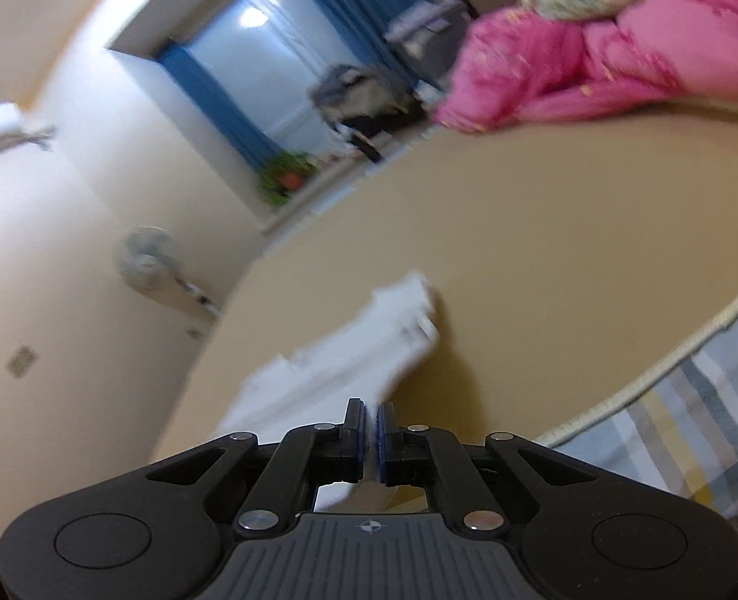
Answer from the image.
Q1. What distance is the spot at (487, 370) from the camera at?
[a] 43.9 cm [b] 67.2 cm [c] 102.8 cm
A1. [a] 43.9 cm

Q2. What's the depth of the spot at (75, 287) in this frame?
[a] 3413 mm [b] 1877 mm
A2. [b] 1877 mm

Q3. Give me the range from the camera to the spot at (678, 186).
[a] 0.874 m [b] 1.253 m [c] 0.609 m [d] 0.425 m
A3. [d] 0.425 m

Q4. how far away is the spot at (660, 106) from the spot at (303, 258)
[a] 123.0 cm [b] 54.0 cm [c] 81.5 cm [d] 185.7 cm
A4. [a] 123.0 cm

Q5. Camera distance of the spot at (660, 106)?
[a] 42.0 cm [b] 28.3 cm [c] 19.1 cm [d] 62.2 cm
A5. [d] 62.2 cm

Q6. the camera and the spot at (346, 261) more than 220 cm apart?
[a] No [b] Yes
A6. [a] No

